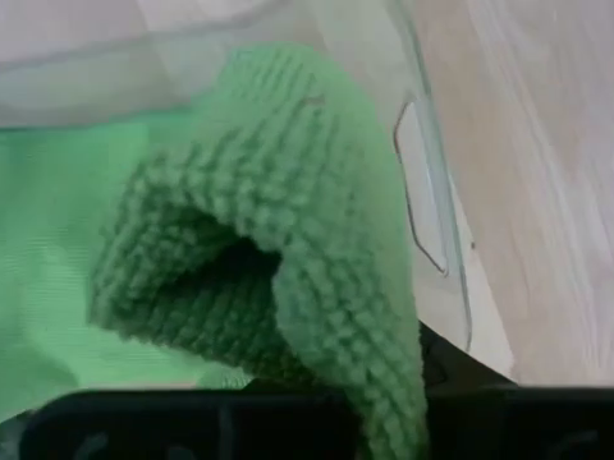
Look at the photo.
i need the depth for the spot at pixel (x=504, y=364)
~27.8 cm.
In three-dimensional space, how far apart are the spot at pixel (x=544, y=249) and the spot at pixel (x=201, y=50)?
~25.5 cm.
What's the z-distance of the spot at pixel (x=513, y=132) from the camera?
~26.8 cm.
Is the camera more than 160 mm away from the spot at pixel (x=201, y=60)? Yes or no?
Yes.
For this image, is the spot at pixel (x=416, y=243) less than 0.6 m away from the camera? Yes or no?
Yes.
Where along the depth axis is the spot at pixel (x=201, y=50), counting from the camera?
~24.6 cm.
